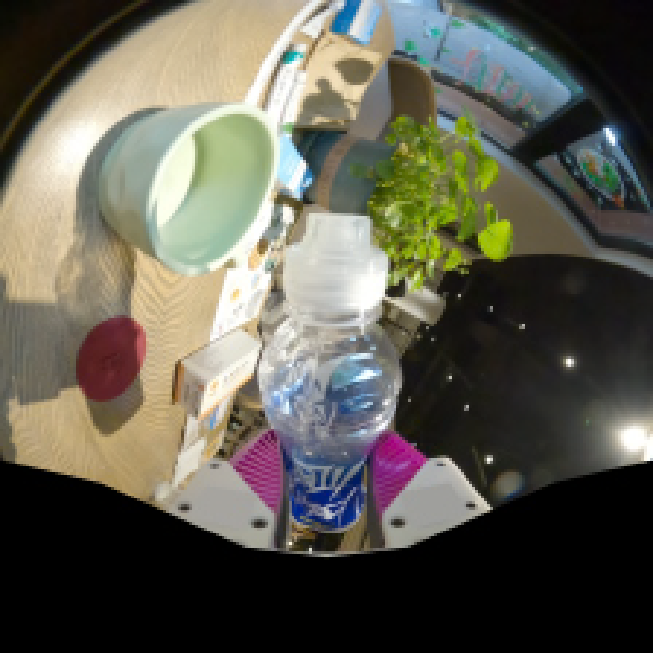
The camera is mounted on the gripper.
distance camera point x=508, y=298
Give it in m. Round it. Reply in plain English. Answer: Maybe 3.1 meters.
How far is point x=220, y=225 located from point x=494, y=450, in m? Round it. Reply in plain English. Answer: Estimated: 3.5 meters.
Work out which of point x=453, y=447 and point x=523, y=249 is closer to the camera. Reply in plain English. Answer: Point x=523, y=249 is closer to the camera.
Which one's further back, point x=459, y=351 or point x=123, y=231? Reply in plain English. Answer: Point x=459, y=351, I'd say.
